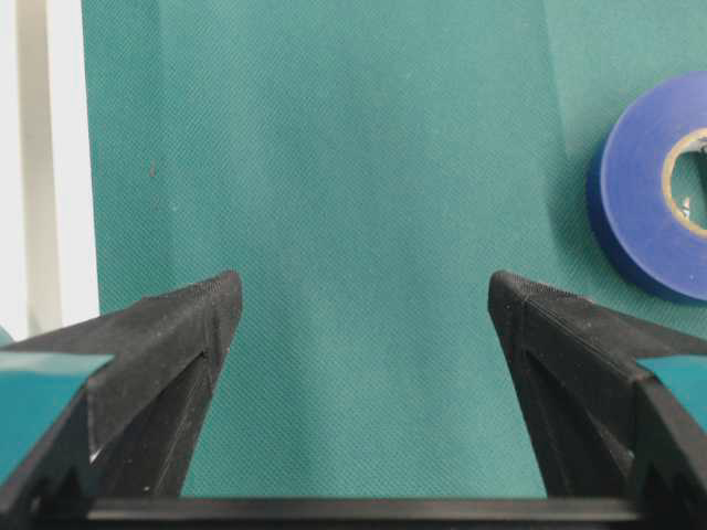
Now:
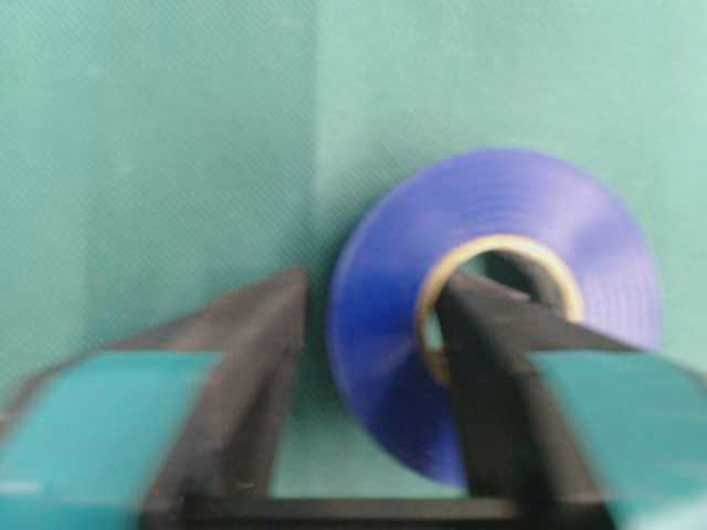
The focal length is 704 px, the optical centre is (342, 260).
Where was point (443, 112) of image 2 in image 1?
[642, 66]
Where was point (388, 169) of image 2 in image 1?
[611, 108]
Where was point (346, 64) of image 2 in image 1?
[570, 47]
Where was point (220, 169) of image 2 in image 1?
[497, 124]
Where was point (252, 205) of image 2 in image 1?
[522, 144]
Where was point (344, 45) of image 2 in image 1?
[566, 35]
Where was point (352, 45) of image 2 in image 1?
[572, 34]
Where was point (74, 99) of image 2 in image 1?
[399, 95]
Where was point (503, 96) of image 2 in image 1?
[683, 50]
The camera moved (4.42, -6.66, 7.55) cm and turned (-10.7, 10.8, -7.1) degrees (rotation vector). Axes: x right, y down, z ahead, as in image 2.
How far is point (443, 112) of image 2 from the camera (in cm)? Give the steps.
Match in image 1: (642, 66)
Lens distortion: small
Corrected for the turn = (642, 66) rotated by (10.7, -10.8, 7.1) degrees = (538, -35)
Parallax in y = -35 − 112 = -147 px
Pixels from centre = -35 − 260 = -295 px
Depth = (focal length × move down − pixels from centre × move ahead) / parallax = (704 × (-6.66) − (-295) × 7.55) / (-147) = (-4688.64 − (-2227.25)) / (-147) = -2461.39 / (-147) = 16.7 cm
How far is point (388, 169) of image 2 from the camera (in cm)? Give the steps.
Match in image 1: (611, 108)
Lens distortion: small
Corrected for the turn = (611, 108) rotated by (10.7, -10.8, 7.1) degrees = (502, 3)
Parallax in y = 3 − 169 = -166 px
Pixels from centre = 3 − 260 = -257 px
Depth = (focal length × move down − pixels from centre × move ahead) / parallax = (704 × (-6.66) − (-257) × 7.55) / (-166) = (-4688.64 − (-1940.35)) / (-166) = -2748.29 / (-166) = 16.6 cm
